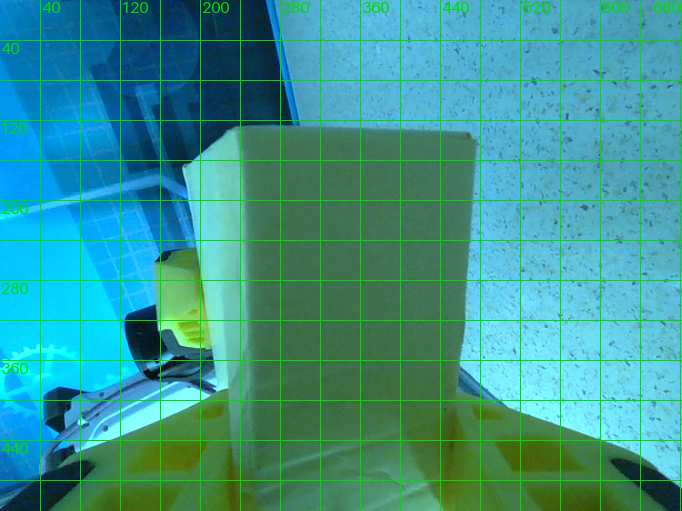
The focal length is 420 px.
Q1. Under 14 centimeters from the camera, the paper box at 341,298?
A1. Yep

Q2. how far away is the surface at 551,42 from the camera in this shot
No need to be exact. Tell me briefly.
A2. 21 centimeters or so.

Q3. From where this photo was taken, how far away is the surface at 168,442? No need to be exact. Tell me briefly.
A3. Somewhere near 7 centimeters.

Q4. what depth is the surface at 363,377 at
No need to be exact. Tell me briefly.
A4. Estimated at 7 centimeters.

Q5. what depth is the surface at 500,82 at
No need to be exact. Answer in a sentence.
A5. Its depth is about 25 centimeters.

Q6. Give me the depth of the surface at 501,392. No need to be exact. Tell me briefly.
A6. 35 centimeters or so.

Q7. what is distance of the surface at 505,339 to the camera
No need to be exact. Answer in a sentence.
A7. It's roughly 32 centimeters from the lens.

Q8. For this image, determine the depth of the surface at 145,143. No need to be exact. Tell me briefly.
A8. 72 centimeters.

